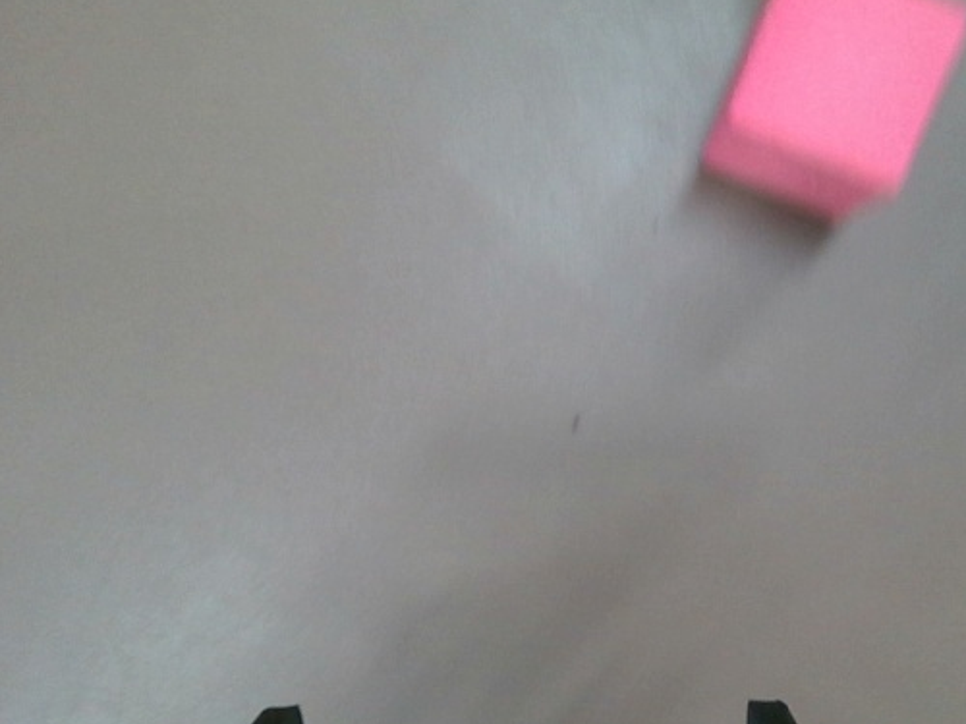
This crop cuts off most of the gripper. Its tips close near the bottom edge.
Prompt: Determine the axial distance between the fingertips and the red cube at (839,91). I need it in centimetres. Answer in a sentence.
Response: The fingertips would draw level with the red cube at (839,91) after a forward move of 9.7 centimetres.

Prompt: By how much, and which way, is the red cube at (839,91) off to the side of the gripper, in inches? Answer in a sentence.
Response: To line the gripper up with the red cube at (839,91), it needs to move 3.8 inches right.

